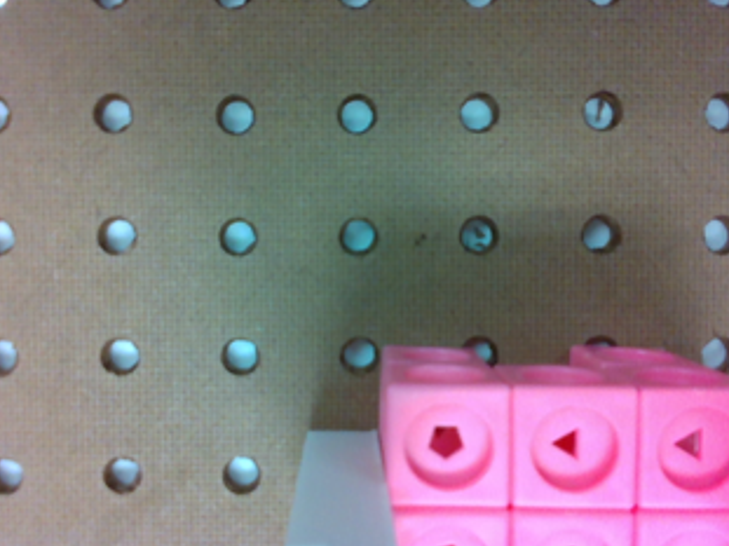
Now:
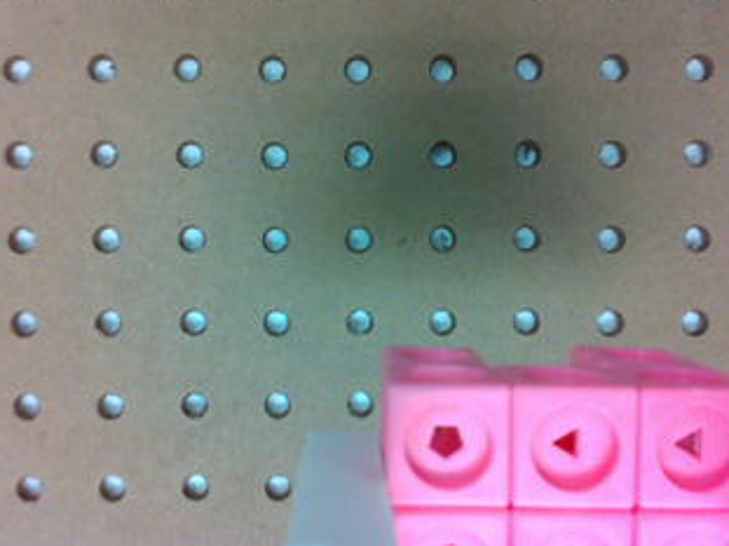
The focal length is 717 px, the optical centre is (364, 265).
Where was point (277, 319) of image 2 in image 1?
[242, 351]
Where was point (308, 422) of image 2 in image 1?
[285, 499]
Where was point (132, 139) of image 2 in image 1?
[30, 91]
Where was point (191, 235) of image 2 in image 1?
[116, 230]
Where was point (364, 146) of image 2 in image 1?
[365, 102]
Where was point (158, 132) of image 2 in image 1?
[67, 81]
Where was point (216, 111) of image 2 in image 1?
[152, 50]
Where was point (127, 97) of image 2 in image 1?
[24, 31]
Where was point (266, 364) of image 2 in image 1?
[225, 415]
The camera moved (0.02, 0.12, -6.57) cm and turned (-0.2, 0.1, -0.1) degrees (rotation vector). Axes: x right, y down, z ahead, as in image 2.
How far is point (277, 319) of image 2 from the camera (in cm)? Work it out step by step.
In image 1: (242, 351)
Lens distortion: small
Without the rotation = (242, 351) rotated by (0.2, -0.1, 0.1) degrees = (241, 348)
Shift in x = 241 − 277 = -36 px
Pixels from centre = 241 − 364 = -123 px
Depth = (focal length × move right − pixels from centre × move ahead) / shift = (717 × 0.02 − (-123) × (-6.57)) / (-36) = (14.34 − 808.11) / (-36) = -793.77 / (-36) = 22.0 cm
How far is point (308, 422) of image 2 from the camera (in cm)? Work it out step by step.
In image 1: (285, 499)
Lens distortion: small
Without the rotation = (285, 499) rotated by (0.2, -0.1, 0.1) degrees = (283, 496)
Shift in y = 496 − 422 = 74 px
Pixels from centre = 496 − 265 = 231 px
Depth = (focal length × move down − pixels from centre × move ahead) / shift = (717 × 0.12 − 231 × (-6.57)) / 74 = (86.04 − (-1517.67)) / 74 = 1603.71 / 74 = 21.7 cm
